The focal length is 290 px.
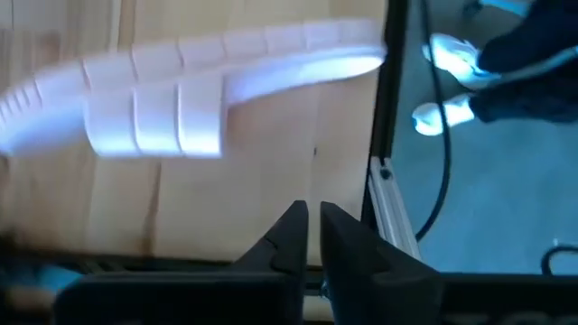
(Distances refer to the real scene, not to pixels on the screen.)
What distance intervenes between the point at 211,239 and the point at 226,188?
0.050 meters

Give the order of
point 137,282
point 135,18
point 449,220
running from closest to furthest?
point 137,282
point 135,18
point 449,220

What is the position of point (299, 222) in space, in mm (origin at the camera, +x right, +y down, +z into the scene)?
(2, 17, 85)

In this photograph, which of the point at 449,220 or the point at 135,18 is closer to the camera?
the point at 135,18

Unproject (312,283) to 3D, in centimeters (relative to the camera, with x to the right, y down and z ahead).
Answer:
(2.0, 11.0, 27.1)

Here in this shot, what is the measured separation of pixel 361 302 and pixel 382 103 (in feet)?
0.796

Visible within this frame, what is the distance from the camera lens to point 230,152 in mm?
263

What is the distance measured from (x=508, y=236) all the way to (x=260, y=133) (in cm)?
108.2

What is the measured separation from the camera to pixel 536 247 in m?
0.997

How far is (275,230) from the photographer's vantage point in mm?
78

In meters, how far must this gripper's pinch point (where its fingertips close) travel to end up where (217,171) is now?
0.171

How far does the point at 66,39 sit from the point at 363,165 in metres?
0.277

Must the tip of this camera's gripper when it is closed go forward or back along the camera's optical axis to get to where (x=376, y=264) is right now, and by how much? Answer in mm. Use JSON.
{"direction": "back", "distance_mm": 48}

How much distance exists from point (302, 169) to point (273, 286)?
0.239 m

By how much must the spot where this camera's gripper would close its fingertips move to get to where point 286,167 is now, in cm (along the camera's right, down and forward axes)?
(-1.4, -1.7, 16.1)

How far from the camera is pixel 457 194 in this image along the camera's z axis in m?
0.948

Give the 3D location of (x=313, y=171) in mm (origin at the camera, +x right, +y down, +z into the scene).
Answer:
(21, 6, 274)

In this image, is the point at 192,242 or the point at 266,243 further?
the point at 192,242

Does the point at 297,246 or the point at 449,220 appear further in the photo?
the point at 449,220

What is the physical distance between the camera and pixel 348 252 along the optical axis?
70 mm

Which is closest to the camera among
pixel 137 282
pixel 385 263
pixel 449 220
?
pixel 137 282

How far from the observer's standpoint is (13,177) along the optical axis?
0.240 m

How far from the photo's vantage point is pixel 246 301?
0.035m

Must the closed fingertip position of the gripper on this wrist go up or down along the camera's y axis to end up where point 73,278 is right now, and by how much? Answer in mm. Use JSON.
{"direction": "down", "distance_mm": 78}

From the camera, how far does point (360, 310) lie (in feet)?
0.209

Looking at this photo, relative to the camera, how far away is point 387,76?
27.6 centimetres

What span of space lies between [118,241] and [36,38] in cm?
18.0
